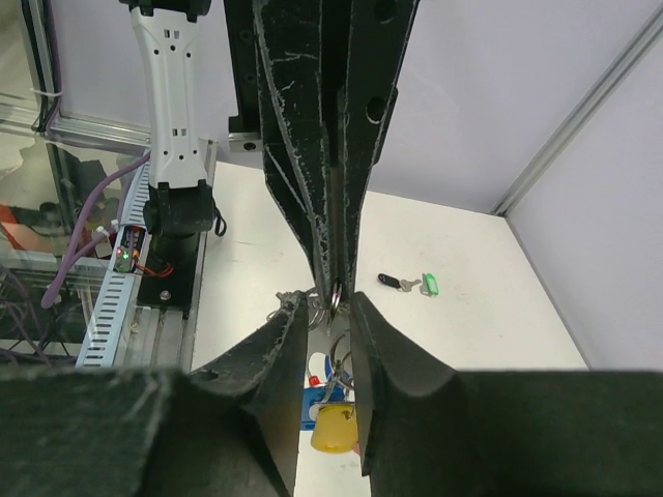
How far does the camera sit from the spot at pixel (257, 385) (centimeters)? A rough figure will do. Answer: ~6 centimeters
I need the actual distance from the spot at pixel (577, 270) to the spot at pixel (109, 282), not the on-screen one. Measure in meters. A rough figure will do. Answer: ~0.86 meters
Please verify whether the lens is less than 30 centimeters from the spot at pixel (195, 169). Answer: nope
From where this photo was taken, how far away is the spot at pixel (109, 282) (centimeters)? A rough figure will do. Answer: ~55 centimeters
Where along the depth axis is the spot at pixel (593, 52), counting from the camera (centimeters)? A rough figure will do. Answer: ~76 centimeters
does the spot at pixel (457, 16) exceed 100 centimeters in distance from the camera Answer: nope
